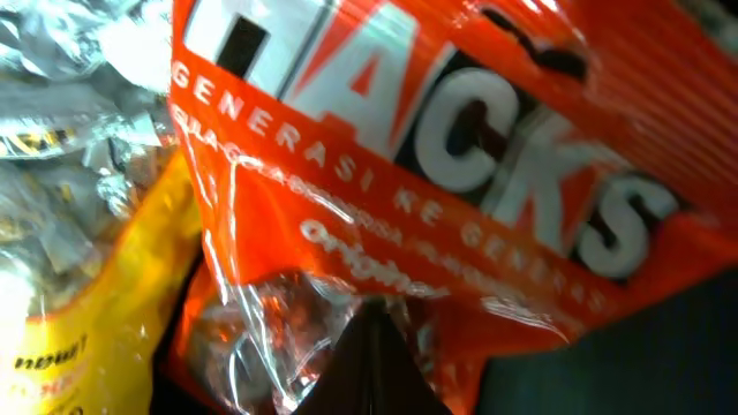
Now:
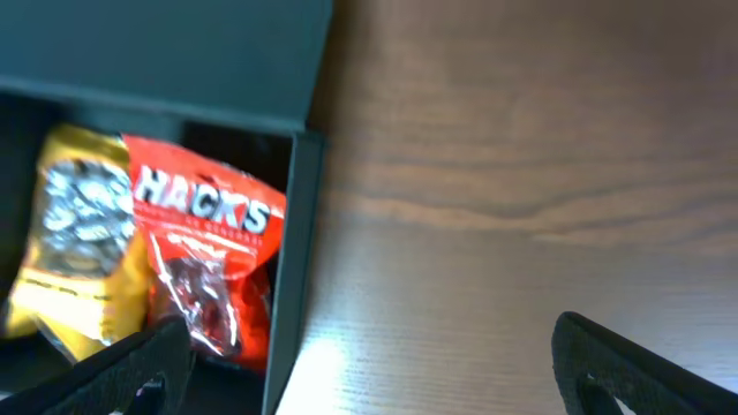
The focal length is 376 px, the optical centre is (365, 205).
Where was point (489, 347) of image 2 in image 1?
out of view
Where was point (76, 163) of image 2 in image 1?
out of view
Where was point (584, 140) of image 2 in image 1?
out of view
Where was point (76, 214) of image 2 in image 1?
out of view
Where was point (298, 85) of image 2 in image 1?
out of view
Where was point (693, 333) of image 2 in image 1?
out of view
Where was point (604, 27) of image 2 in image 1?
out of view
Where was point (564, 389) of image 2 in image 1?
on the gripper
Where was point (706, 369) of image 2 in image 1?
out of view
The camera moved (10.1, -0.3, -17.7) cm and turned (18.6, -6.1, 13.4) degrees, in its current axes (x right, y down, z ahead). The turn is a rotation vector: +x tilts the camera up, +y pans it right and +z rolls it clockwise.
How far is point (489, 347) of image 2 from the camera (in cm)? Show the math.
Match in image 1: out of view, so can't triangulate
Depth ≈ 28.8 cm
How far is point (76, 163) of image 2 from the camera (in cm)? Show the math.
Match in image 1: out of view, so can't triangulate
Depth ≈ 25.1 cm
